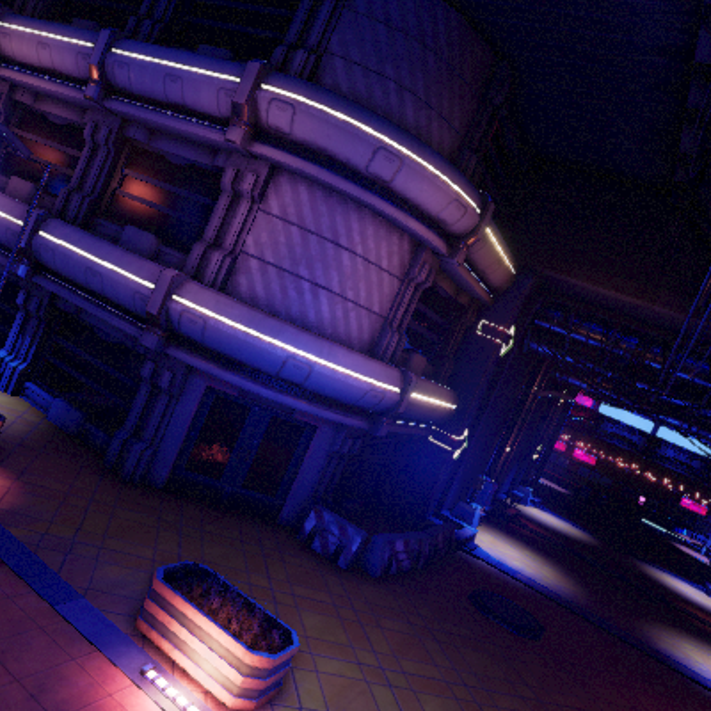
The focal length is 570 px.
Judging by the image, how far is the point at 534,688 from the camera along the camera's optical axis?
10881 millimetres

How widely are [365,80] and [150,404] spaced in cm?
863

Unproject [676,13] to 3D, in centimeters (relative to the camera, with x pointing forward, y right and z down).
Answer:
(1035, 584, -618)

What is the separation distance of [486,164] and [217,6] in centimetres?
795

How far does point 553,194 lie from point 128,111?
12.3 m

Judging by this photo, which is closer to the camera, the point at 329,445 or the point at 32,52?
the point at 329,445

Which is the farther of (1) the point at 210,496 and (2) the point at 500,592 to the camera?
(2) the point at 500,592

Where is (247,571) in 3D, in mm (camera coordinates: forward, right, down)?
(10929, -2055, 4204)

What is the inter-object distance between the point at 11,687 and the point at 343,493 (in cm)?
1093

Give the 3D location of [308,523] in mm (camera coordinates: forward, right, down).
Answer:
(13520, -1097, 4056)

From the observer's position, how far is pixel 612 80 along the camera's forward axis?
13032 mm

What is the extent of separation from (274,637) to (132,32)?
1490 cm

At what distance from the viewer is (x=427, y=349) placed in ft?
58.1

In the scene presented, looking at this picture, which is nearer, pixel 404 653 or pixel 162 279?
pixel 404 653

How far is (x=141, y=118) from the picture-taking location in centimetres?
1415

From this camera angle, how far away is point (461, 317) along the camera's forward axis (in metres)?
18.3

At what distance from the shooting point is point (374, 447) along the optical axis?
56.3 feet

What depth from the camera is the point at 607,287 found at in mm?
16597

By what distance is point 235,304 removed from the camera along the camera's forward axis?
39.3ft

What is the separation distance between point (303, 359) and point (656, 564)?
2966 centimetres

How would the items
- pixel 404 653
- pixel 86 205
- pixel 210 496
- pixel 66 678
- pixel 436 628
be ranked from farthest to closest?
pixel 86 205 → pixel 210 496 → pixel 436 628 → pixel 404 653 → pixel 66 678

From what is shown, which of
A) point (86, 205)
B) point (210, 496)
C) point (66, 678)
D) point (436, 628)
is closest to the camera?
point (66, 678)

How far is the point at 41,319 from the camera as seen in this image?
15271 mm
